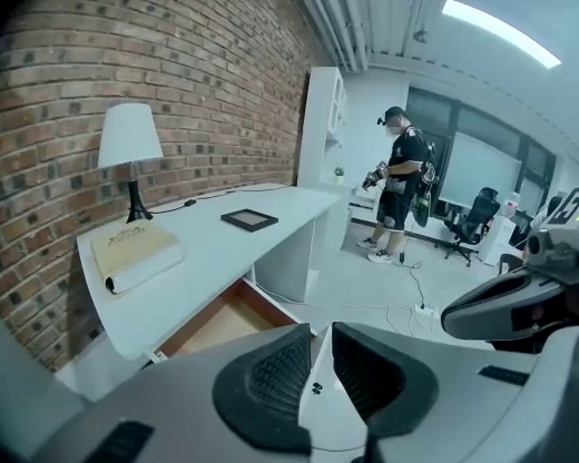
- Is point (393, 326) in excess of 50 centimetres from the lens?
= Yes.
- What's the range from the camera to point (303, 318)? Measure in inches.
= 40.4
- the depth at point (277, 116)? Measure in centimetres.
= 126.0
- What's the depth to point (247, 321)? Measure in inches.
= 19.1
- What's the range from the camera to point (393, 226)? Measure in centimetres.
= 150.3
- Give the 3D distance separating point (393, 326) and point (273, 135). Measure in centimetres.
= 172.7
